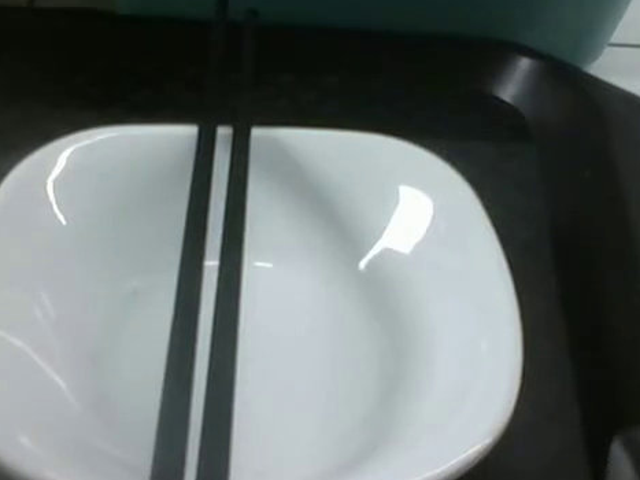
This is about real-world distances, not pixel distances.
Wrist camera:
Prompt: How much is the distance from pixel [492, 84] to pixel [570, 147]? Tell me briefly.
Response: It comes to 53 mm.

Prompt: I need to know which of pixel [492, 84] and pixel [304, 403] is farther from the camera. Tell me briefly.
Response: Pixel [492, 84] is further away.

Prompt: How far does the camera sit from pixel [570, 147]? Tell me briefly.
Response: Approximately 352 mm.

